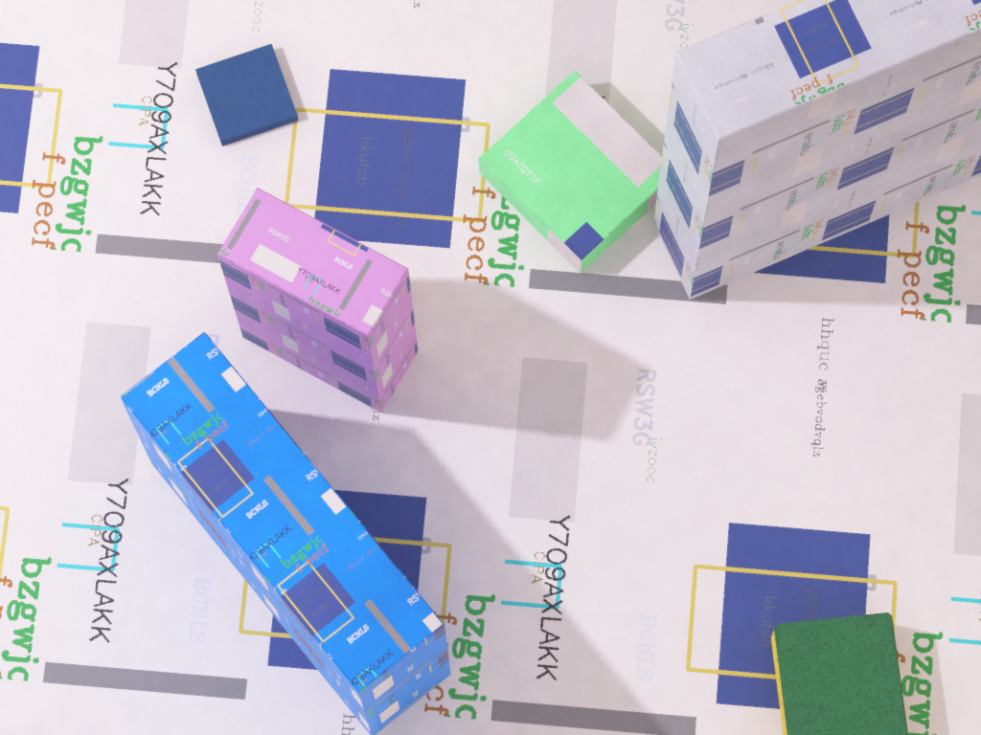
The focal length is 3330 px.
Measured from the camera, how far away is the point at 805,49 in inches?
64.73

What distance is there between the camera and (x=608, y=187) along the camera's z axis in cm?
190.0

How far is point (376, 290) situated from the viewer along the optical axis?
173.9 cm

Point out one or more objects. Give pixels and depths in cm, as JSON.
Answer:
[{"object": "box", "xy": [575, 171], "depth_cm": 190.2}]

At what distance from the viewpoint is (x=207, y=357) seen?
1.742 metres

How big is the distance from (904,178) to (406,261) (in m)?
0.289

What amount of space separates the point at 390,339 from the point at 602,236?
161 mm

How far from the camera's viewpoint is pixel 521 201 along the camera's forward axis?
6.233 ft

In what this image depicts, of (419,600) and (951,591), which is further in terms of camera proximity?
(951,591)

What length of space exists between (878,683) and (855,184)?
0.274m

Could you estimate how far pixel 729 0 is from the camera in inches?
77.09

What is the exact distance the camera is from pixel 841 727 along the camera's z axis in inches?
71.60

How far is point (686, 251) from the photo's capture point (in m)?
1.855

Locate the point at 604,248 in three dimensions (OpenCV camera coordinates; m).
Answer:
(0.066, -0.069, 1.913)

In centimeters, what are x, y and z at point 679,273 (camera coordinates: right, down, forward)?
(10.8, -5.4, 190.7)

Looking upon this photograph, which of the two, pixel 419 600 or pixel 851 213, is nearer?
pixel 419 600

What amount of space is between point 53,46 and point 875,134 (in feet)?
1.666
